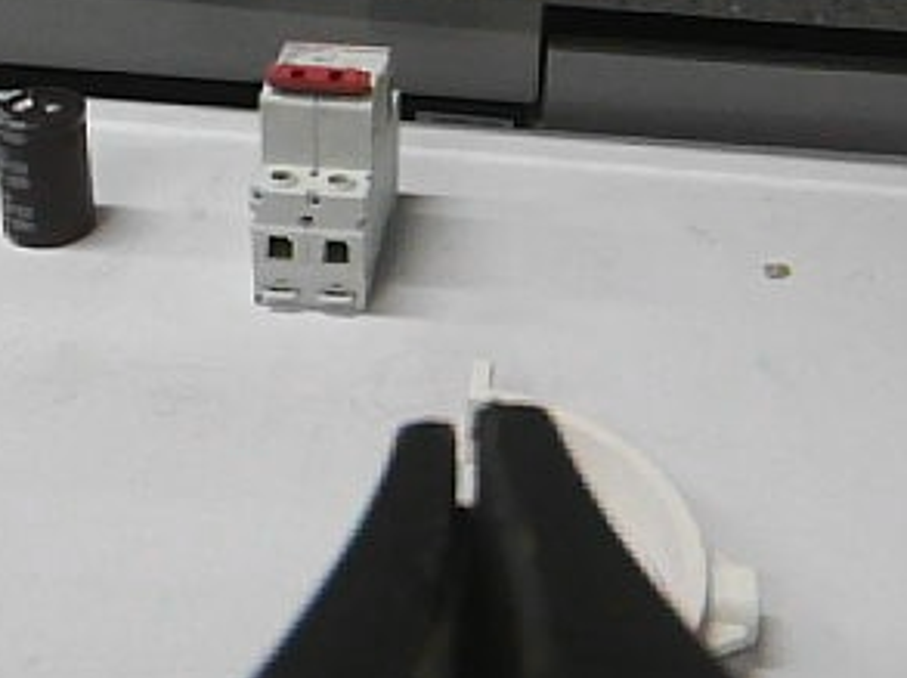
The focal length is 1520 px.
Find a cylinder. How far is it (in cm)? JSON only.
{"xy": [35, 122], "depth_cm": 49.2}
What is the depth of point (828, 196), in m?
0.562
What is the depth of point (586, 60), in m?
0.598
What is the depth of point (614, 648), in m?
0.080
